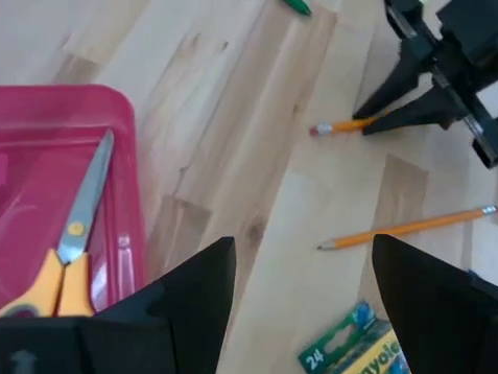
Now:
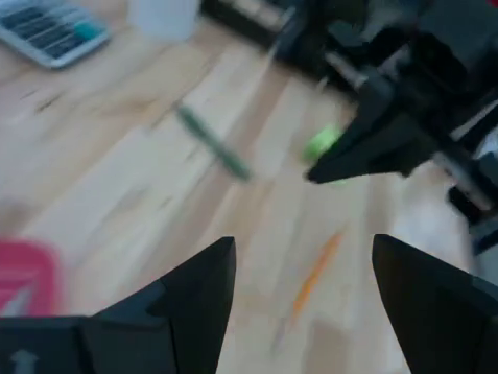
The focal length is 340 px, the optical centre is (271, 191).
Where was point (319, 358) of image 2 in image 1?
[394, 193]
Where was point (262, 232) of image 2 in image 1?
[328, 72]
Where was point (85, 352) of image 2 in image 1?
on the gripper
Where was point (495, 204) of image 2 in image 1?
moved
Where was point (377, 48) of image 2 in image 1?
moved
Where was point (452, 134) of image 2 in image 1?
moved
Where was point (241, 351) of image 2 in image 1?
[315, 187]
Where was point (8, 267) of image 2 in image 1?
[89, 114]
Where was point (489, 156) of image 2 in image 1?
moved
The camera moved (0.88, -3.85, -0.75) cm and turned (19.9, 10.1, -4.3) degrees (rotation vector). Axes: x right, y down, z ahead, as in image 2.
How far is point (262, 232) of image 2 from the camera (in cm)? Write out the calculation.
In image 1: (328, 72)
Lens distortion: small
Corrected for the turn = (328, 72) rotated by (-19.9, -10.1, 4.3) degrees = (269, 198)
Disparity in y = 198 - 232 = -34 px
Pixels from centre = 198 - 191 = 7 px
Depth = (focal length · move down - pixels from centre · move ahead) / disparity = (340 · (-3.85) - 7 · (-0.75)) / (-34) = (-1309 - (-5.25)) / (-34) = -1303.75 / (-34) = 38.3 cm
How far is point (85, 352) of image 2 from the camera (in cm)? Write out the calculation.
In image 1: it moves with the camera, so can't triangulate
Estimated depth ≈ 3.6 cm
